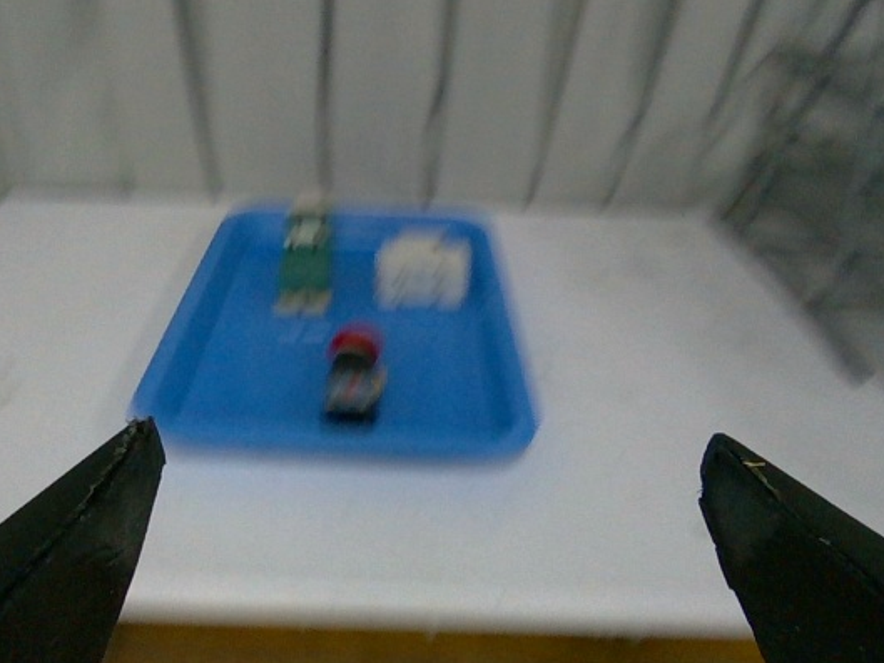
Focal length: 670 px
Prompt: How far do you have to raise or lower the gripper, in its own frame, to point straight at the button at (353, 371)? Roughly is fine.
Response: Move the gripper 8 inches down.

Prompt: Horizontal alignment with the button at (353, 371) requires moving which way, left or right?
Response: It's left for the button at (353, 371).

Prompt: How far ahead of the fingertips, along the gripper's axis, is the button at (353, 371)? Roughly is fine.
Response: 11 inches in the pointing direction.

